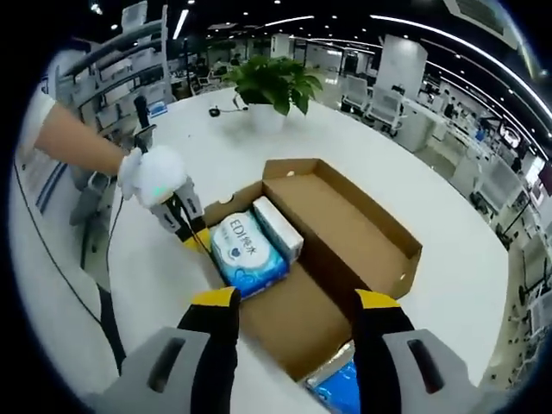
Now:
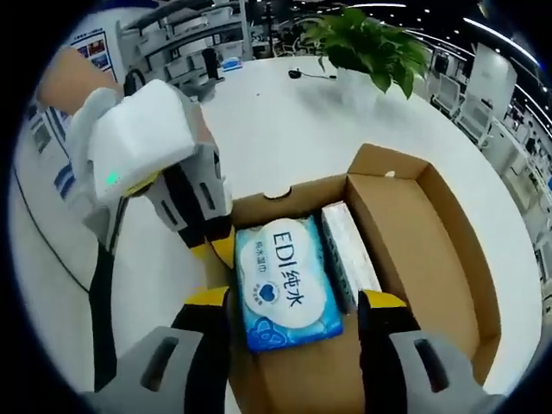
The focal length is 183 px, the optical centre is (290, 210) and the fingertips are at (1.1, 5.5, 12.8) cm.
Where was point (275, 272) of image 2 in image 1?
[236, 241]
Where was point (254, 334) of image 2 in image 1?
[236, 280]
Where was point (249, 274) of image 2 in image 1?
[222, 246]
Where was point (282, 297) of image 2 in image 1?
[244, 252]
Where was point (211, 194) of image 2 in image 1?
[194, 204]
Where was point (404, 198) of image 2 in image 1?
[303, 186]
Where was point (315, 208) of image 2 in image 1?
[249, 203]
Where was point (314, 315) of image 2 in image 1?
[265, 255]
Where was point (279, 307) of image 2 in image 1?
[244, 258]
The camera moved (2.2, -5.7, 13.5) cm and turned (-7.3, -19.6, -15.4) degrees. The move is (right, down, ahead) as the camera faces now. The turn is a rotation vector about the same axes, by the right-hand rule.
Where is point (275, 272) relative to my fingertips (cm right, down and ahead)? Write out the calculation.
Same point in image 1: (236, 241)
Lens distortion: small
Without the rotation = (236, 241) rotated by (7.3, 19.6, 15.4) degrees = (297, 210)
Parallax in y = 210 - 272 = -62 px
Pixels from centre = 210 - 210 = 0 px
Depth = (focal length · move down - pixels from centre · move ahead) / parallax = (183 · (-5.7) - 0 · 13.5) / (-62) = (-1043.1 - 0) / (-62) = -1043.1 / (-62) = 16.8 cm
Right of the camera ≈ -1.4 cm
Down from the camera ≈ 6.0 cm
From the fingertips = (right, down, depth) - fingertips = (-1.4, 6.0, 16.8) - (1.1, 5.5, 12.8) = (-2.5, 0.5, 4.0) cm
Between the fingers? no
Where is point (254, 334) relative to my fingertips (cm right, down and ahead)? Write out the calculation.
Same point in image 1: (236, 280)
Lens distortion: too large to triangulate
Depth ≈ 13.9 cm
Right of the camera ≈ -3.3 cm
Down from the camera ≈ 11.5 cm
From the fingertips = (right, down, depth) - fingertips = (-3.3, 11.5, 13.9) - (1.1, 5.5, 12.8) = (-4.4, 6.0, 1.1) cm
Between the fingers? no
